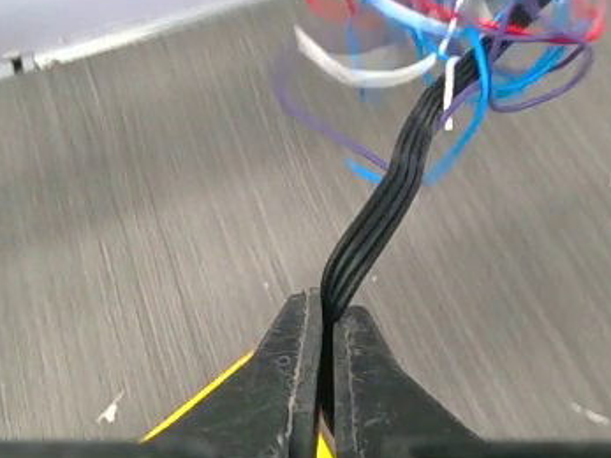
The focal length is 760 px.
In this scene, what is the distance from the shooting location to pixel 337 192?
1.819ft

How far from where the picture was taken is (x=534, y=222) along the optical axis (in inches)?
20.69

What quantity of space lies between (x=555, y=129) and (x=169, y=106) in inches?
11.88

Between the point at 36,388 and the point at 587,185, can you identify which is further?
the point at 587,185

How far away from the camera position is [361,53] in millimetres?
629

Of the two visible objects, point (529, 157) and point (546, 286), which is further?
point (529, 157)

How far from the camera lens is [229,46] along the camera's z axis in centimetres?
64.6

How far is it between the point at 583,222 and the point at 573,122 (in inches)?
3.60

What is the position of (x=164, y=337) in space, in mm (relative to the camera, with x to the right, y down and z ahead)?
(-91, 71, 503)

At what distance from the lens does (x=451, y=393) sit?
1.524 feet

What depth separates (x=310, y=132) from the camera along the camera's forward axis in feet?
1.927

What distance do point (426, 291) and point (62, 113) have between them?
32.8cm

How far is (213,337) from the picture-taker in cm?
50.0

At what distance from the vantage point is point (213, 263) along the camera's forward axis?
0.531 metres

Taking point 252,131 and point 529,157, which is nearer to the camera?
point 529,157

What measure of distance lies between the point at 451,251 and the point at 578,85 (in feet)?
0.613

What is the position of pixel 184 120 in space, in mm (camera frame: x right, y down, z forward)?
(-95, -85, 606)
